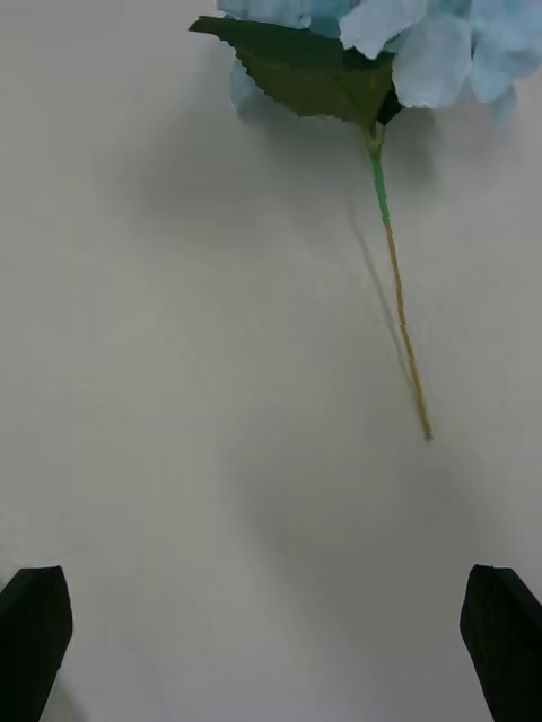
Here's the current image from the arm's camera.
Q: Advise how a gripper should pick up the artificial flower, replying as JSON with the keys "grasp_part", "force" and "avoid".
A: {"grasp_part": "stem", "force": "gentle", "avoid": "crushing the petals"}
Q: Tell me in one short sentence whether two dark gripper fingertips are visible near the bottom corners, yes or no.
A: Yes, a dark fingertip shows near each bottom corner.
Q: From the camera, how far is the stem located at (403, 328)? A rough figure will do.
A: 0.28 metres
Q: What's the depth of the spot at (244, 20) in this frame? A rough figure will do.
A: 0.19 metres
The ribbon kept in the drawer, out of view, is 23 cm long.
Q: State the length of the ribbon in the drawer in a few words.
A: 23 cm long
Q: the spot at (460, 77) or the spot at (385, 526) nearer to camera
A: the spot at (460, 77)
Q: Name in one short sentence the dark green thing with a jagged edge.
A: It is a leaf.
